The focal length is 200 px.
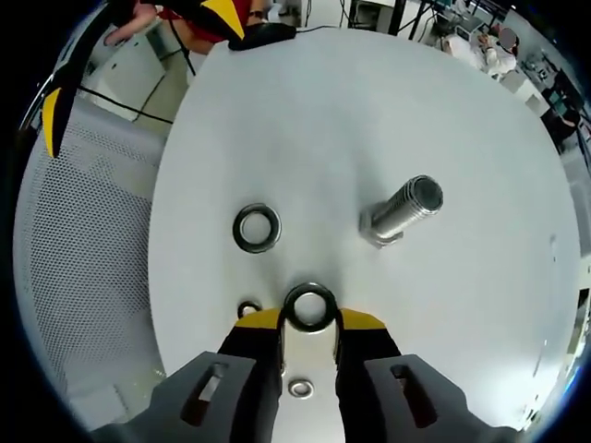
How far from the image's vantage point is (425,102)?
0.557 ft

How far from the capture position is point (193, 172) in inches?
6.12

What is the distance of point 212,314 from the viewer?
12.6cm

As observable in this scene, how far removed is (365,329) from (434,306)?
8.6 centimetres

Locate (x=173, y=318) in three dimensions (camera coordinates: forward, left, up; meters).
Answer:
(0.126, 0.110, -0.079)

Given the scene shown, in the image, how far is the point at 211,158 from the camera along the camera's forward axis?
0.516ft

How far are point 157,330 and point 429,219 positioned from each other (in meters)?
0.258

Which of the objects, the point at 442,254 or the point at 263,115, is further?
the point at 263,115

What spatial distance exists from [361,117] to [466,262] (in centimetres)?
16.7

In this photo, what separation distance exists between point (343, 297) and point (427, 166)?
0.449ft

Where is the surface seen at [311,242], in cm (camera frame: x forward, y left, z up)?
(13.7, -0.6, -1.1)

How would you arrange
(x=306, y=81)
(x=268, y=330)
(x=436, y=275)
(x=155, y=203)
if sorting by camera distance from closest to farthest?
1. (x=268, y=330)
2. (x=436, y=275)
3. (x=155, y=203)
4. (x=306, y=81)

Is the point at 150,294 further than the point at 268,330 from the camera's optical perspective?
Yes

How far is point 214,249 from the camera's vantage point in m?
0.138

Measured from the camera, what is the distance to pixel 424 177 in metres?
0.074

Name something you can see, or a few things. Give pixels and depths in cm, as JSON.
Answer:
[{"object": "large washer", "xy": [309, 306], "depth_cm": 12.6}, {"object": "loose washer", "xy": [257, 227], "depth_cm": 14.0}, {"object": "bolt", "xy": [402, 210], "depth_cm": 8.5}]

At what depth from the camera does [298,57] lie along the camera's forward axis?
192 mm

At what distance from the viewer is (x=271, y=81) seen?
180 mm
